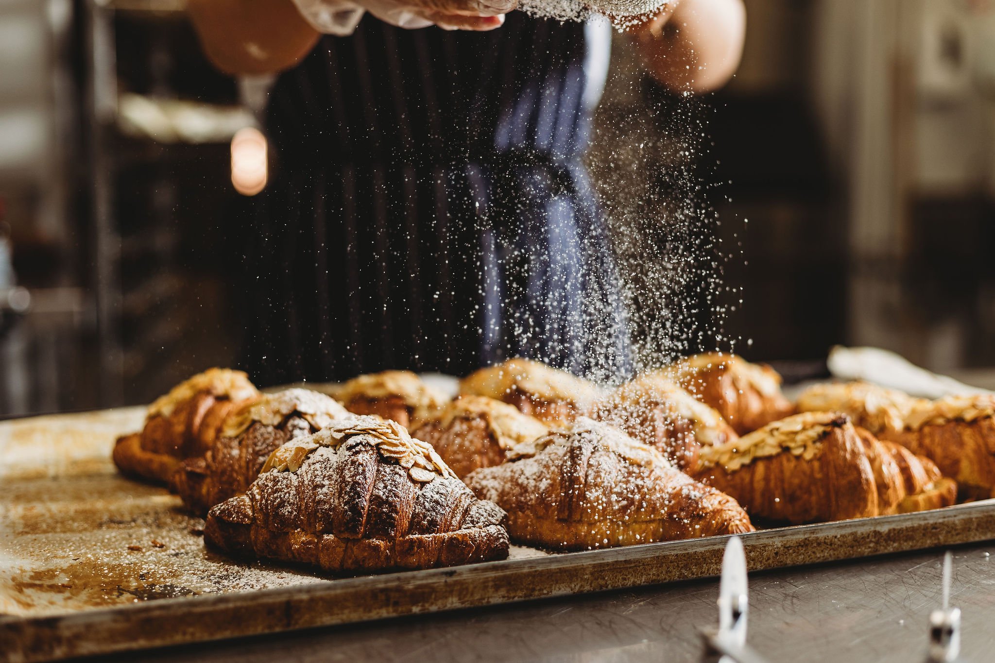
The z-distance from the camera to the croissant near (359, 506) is 656 millimetres.
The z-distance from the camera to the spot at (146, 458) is 848 millimetres.
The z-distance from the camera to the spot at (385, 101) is 700 millimetres.
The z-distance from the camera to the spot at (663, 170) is 720 millimetres.
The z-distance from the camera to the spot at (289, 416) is 756 millimetres.
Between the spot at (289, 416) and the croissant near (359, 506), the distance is 118 millimetres.
